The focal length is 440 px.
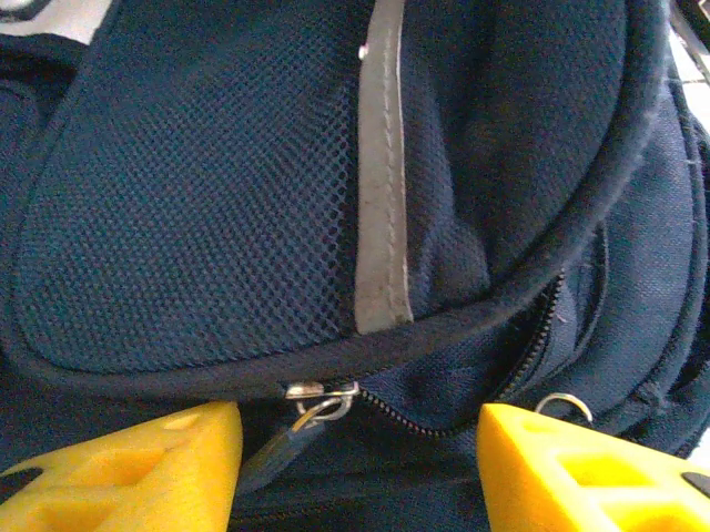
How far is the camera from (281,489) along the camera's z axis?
96 mm

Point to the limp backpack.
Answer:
(200, 200)

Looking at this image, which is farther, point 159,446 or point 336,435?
point 336,435

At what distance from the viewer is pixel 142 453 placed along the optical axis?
0.07m

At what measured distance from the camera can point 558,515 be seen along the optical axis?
0.06 metres

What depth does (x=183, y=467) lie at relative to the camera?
0.220 ft

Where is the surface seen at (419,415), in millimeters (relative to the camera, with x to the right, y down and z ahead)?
(15, 33, 98)

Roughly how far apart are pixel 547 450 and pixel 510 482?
13 mm

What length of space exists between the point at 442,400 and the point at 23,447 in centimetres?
10.4

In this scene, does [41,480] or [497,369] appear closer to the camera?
[41,480]

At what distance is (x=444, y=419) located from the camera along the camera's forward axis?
0.10 m

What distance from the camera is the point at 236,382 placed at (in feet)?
0.27

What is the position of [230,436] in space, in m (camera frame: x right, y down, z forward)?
(-0.025, 0.034, 0.088)

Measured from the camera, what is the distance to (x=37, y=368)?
0.294ft

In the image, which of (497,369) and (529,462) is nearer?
(529,462)

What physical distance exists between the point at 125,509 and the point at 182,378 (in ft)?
0.10

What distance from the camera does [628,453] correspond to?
7.0 centimetres

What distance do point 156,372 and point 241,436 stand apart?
24 millimetres
